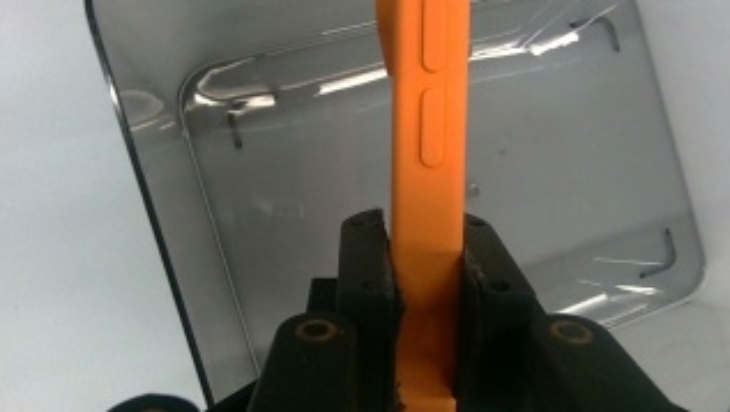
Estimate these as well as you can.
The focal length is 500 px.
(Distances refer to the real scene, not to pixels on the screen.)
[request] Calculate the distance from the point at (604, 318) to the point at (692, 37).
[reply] They're about 149 millimeters apart.
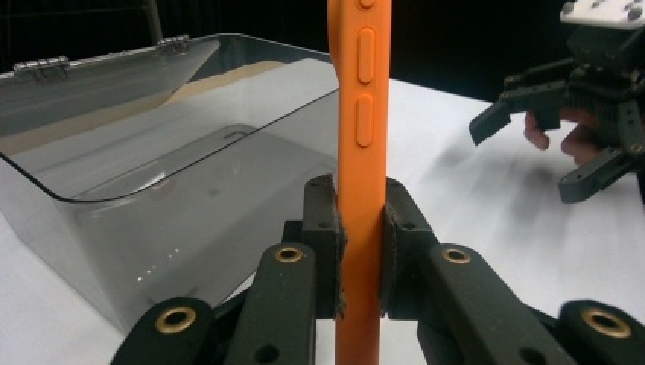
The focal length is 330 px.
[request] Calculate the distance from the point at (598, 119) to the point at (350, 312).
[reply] They're about 270 millimeters apart.
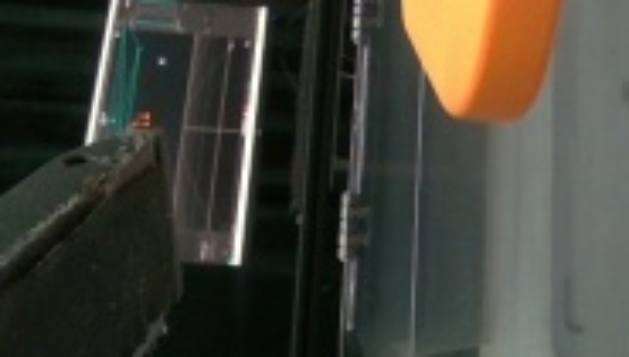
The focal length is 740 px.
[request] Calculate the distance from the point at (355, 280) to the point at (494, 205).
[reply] They're about 76 millimeters apart.
